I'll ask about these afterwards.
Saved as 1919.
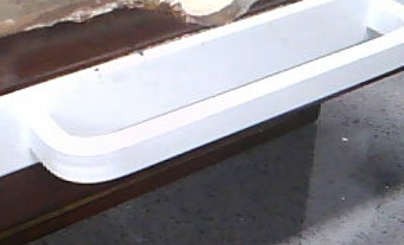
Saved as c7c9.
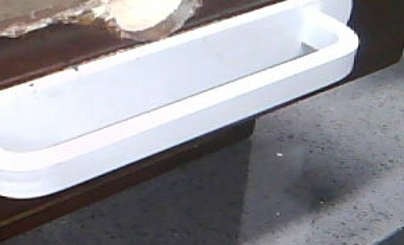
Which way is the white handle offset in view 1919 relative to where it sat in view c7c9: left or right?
right
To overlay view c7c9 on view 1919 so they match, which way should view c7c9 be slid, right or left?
right
